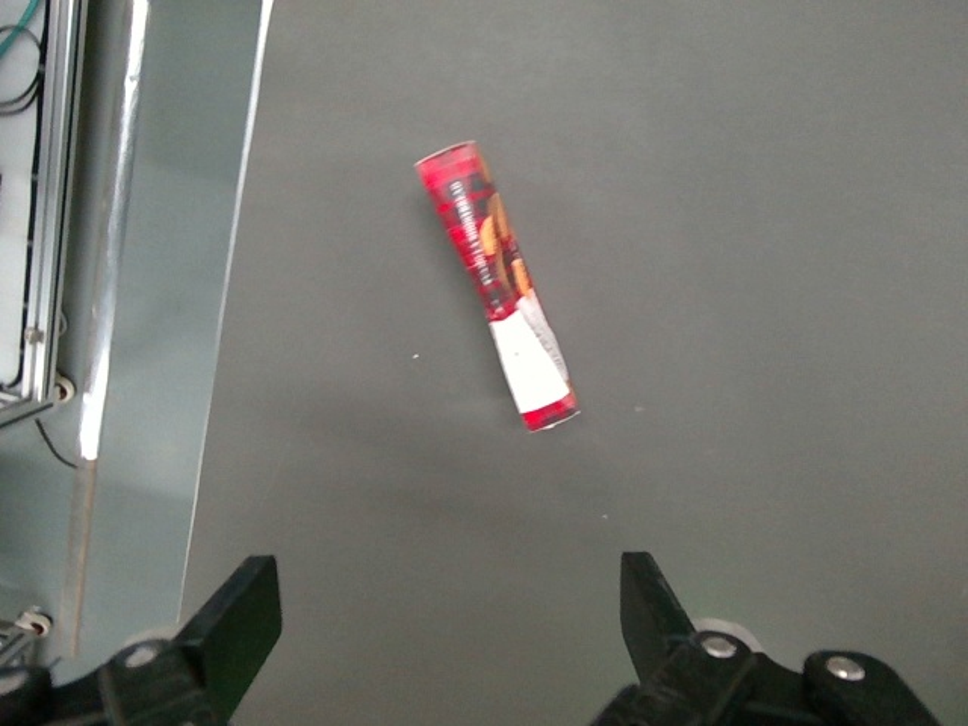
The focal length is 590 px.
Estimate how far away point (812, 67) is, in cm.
47.3
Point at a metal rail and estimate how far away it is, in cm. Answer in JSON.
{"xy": [105, 301], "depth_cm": 132.8}
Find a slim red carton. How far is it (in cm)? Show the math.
Position in the image: (498, 286)
Opposite edges: (444, 150), (559, 423)
Span in the image = √((559 − 444)² + (423 − 150)²) = 296 px
Physical span ≈ 21.2 cm
Depth = focal length × physical span / span in the image = 590 × 21.2 / 296 = 42.3 cm
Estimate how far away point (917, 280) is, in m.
0.513
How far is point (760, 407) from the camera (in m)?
0.545
